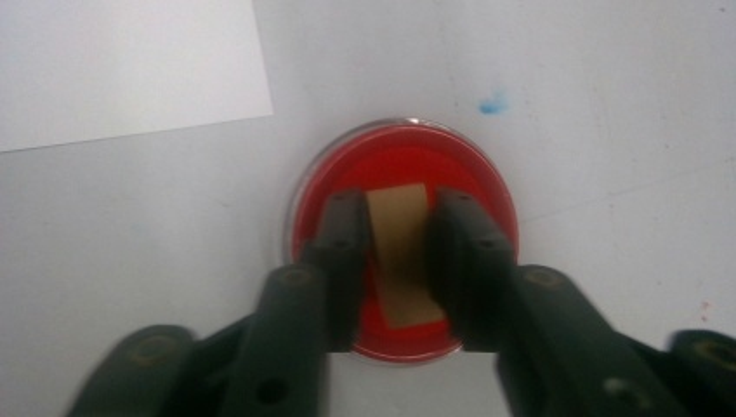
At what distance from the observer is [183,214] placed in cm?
11.8

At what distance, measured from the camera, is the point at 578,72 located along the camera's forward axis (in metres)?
0.153

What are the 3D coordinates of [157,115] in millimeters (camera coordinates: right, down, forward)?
(-65, -28, 115)

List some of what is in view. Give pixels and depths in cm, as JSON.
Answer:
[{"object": "tan block", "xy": [400, 256], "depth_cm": 9.5}]

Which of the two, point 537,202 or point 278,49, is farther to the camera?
point 537,202

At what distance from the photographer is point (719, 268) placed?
172 mm

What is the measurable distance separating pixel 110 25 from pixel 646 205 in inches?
8.29

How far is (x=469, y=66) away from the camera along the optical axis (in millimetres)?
141

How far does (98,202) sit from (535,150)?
6.00 inches

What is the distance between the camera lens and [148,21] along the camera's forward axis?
114 millimetres

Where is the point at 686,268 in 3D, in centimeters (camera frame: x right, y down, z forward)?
(14.3, 2.7, 16.7)

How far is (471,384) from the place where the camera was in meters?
0.142

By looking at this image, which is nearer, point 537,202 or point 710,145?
point 537,202

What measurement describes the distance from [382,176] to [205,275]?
64 mm

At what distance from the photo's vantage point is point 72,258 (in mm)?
110

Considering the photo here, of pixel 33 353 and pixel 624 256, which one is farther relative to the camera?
pixel 624 256

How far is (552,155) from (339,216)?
10.5 cm

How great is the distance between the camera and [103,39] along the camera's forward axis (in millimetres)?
111
